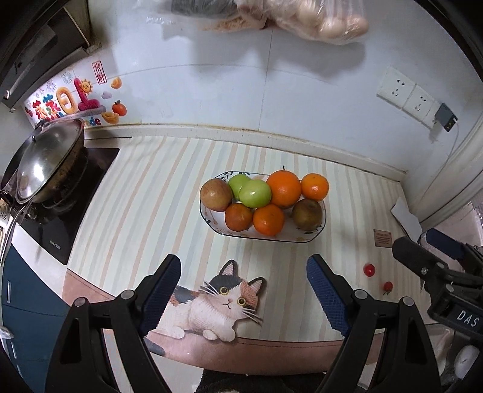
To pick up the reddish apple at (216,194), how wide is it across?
2.5 inches wide.
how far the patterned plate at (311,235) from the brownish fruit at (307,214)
About 2.0 inches apart.
